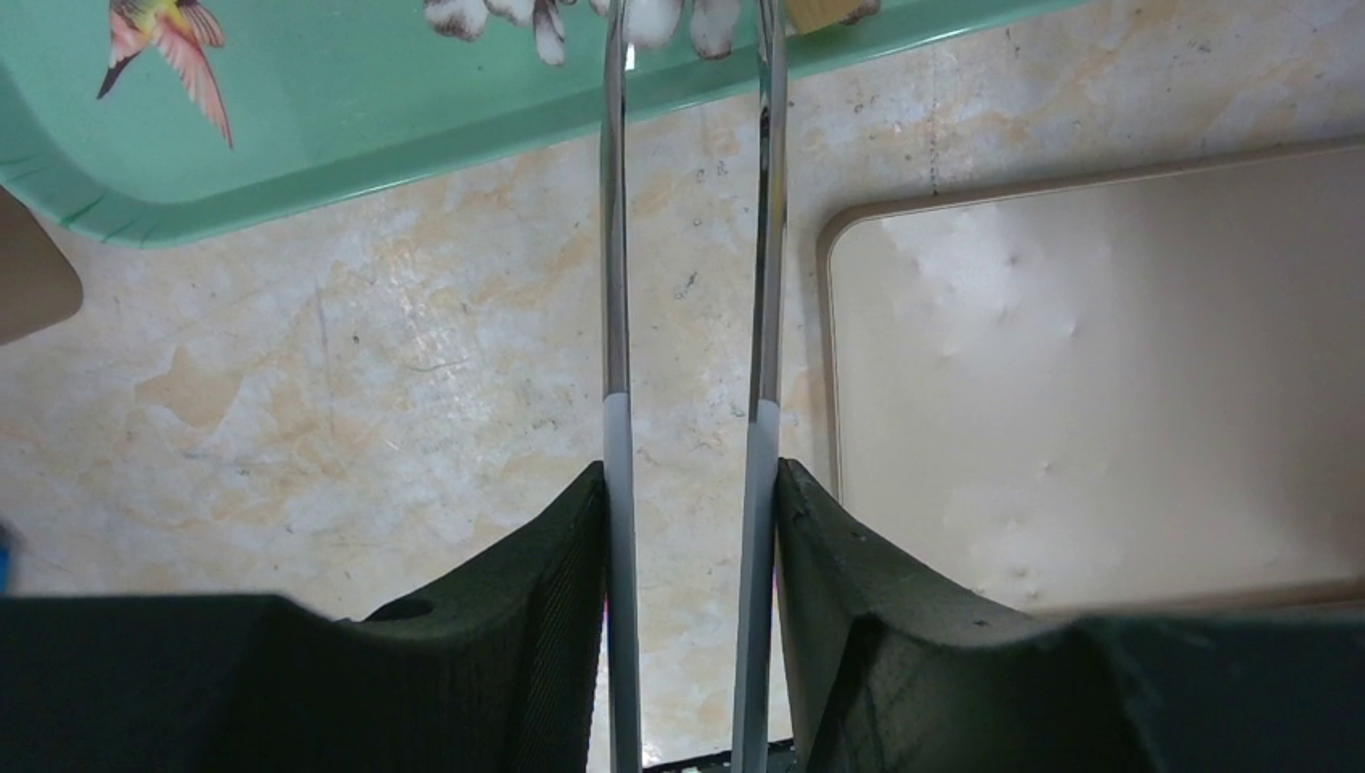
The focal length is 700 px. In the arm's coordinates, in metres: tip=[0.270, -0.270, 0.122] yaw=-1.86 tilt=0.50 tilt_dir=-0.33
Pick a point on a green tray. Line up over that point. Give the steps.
Green tray: pixel (372, 105)
Spot straight below the gripper: (688, 331)
Gap right in the image ~ -0.097 m
Gap up in the image ~ 0.076 m
Image right, in the arm's axes = (cos(yaw), sin(yaw)) = (cos(-1.86), sin(-1.86)) = (-0.285, -0.958)
Image up, in the arm's axes = (-sin(yaw), cos(yaw)) = (0.958, -0.285)
Move = gap right * image right + gap up * image up = -0.097 * (-0.285, -0.958) + 0.076 * (0.958, -0.285) = (0.100, 0.071) m
Goal = tip + move = (0.270, -0.270) + (0.100, 0.071) = (0.370, -0.199) m
Distance to move = sqrt(0.100**2 + 0.071**2) = 0.123 m
Lined up already (within 0.02 m)? 0.123 >= 0.02, so no
